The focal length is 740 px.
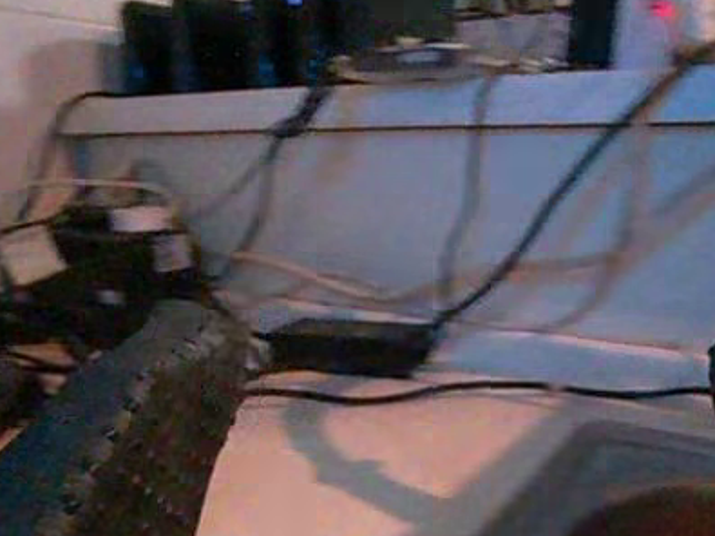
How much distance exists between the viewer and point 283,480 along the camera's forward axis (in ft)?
1.39

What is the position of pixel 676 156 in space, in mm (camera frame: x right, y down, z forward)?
(207, -72, 453)

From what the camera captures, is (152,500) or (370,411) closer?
(152,500)

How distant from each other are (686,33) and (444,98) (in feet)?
0.58

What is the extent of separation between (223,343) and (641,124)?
43.1cm

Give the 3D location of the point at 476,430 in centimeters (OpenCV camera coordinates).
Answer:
(7.9, 10.7, 47.3)

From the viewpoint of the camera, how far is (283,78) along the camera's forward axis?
73.3 centimetres

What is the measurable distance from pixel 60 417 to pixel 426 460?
1.266 ft

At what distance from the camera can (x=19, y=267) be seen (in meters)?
0.67

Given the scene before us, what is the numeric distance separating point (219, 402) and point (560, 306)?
0.47 m

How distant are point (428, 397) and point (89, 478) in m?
0.48

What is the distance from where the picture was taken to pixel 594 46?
53.1 centimetres

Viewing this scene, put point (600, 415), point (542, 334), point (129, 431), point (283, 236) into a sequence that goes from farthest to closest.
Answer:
point (283, 236), point (542, 334), point (600, 415), point (129, 431)

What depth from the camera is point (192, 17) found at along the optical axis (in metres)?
0.77

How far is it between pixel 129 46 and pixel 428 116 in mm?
418

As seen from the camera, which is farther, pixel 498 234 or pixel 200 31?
pixel 200 31

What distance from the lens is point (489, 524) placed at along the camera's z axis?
363mm

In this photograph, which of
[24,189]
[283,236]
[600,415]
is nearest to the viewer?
[600,415]

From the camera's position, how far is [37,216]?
2.581 ft

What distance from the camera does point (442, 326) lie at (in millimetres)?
585

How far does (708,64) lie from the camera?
16.99 inches

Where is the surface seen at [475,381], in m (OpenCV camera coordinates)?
(0.088, 0.084, 0.535)

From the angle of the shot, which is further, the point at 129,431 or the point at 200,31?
the point at 200,31
